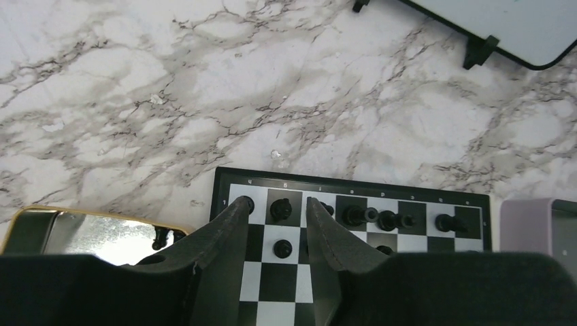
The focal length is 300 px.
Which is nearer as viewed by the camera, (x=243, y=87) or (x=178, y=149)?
(x=178, y=149)

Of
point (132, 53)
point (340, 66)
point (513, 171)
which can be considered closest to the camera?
point (132, 53)

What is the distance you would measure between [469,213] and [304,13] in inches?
10.78

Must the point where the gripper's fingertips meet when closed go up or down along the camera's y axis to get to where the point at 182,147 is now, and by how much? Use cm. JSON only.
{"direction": "up", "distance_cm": 3.7}

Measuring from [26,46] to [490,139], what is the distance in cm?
47.8

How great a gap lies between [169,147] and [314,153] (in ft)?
0.445

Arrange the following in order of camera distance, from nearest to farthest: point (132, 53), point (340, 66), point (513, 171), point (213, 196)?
point (213, 196) → point (132, 53) → point (340, 66) → point (513, 171)

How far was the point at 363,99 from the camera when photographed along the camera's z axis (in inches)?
12.41

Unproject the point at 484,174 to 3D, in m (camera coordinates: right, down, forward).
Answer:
(0.219, 0.009, 0.330)

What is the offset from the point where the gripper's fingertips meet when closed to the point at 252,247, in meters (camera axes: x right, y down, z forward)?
(-0.026, 0.050, 0.101)

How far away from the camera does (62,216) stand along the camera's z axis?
0.778 feet

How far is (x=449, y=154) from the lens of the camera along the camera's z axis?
1.066 ft

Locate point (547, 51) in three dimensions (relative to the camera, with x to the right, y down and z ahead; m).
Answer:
(0.286, -0.128, 0.326)

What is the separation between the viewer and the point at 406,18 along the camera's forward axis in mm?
346

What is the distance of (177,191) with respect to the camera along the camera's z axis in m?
0.262

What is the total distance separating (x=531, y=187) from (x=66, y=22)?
51.6 centimetres

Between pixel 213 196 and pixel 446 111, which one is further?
pixel 446 111

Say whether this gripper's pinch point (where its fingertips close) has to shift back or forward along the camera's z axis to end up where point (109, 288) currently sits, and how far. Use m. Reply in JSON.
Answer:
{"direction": "back", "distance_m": 0.112}

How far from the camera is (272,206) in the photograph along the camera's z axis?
255 mm

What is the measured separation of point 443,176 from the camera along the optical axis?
31.9cm

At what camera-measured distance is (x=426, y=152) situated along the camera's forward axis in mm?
320

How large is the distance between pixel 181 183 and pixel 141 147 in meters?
0.048

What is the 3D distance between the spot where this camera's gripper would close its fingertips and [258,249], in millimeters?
116

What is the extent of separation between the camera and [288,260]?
0.254 m

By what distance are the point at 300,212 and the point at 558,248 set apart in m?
0.305

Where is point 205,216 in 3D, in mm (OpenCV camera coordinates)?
(-77, 45, 263)

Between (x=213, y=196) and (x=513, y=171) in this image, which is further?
(x=513, y=171)
